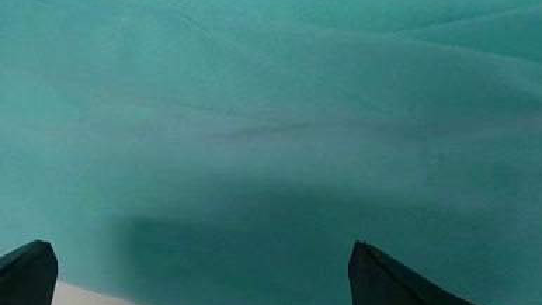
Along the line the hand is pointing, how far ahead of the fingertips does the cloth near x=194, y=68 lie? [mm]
55
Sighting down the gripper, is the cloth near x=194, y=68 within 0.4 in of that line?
nope
